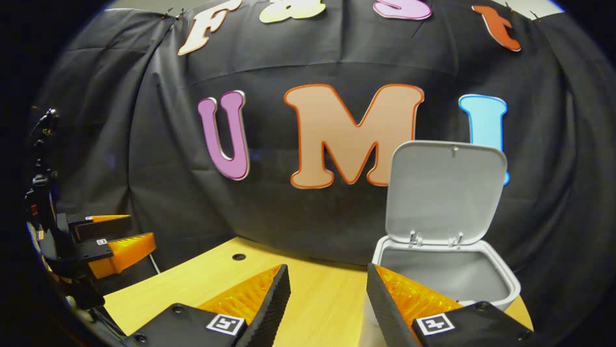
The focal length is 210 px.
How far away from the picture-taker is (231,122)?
591 millimetres

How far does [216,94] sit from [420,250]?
2.408 ft

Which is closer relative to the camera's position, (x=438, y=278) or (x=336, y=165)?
(x=438, y=278)

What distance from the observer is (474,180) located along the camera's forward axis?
24.9 cm

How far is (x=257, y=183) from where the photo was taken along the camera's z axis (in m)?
0.619

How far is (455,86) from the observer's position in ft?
1.406

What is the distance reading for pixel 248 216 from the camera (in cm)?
67.6

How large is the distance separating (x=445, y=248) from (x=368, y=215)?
0.869 ft

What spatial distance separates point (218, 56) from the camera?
22.50 inches

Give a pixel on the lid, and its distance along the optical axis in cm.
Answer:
(445, 191), 27.5 cm

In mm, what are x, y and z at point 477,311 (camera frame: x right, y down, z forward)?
(75, 72, 48)

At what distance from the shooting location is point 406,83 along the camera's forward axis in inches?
17.92

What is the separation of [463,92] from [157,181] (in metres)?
1.029

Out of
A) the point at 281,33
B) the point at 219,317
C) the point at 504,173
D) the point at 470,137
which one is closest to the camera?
the point at 219,317

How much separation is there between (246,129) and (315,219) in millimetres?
361

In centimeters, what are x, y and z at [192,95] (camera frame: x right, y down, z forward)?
(-40.9, -30.5, 59.2)

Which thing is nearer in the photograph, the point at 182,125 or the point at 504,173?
the point at 504,173

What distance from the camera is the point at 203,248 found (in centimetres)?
70.6

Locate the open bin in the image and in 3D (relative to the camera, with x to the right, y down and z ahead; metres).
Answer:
(443, 275), at (0.270, 0.236, 0.308)
